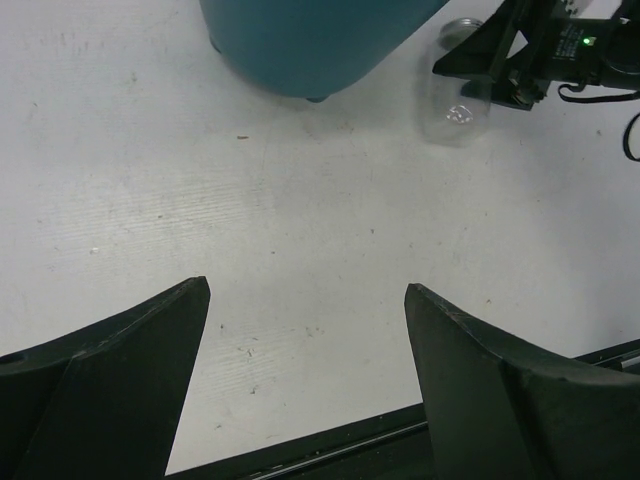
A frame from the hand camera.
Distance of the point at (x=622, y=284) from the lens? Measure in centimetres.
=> 58.3 centimetres
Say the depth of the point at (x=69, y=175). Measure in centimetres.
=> 38.7 centimetres
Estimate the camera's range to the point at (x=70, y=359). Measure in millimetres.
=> 74 millimetres
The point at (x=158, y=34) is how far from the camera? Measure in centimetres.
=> 41.1 centimetres
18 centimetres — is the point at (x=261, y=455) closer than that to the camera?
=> nope
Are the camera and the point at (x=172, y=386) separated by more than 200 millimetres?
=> nope
